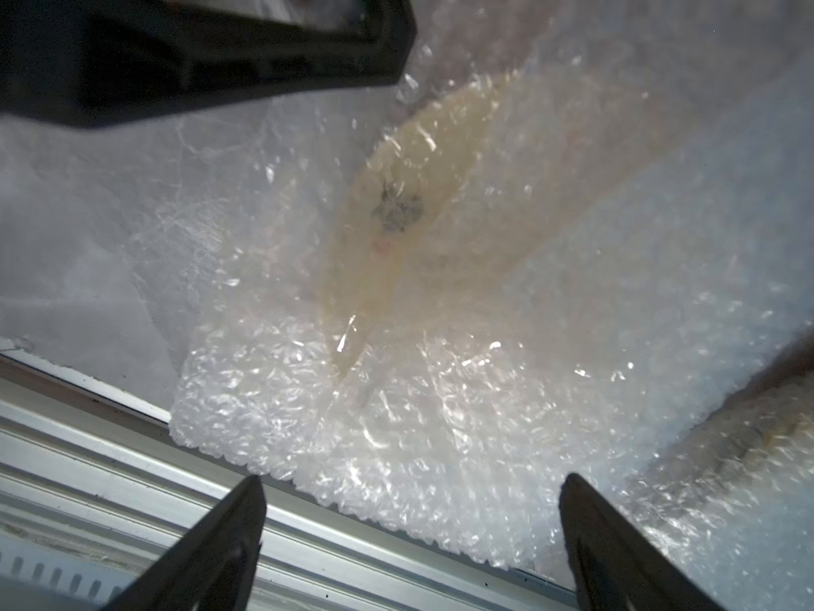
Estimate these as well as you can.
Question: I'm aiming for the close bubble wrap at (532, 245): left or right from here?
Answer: Right

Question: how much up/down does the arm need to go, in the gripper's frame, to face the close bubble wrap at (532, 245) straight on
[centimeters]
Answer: Up 4.3 cm

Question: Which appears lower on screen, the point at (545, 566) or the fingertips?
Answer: The point at (545, 566)

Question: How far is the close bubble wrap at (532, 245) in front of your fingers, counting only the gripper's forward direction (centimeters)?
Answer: Around 7.6 cm

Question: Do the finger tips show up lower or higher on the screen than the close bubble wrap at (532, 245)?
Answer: Lower

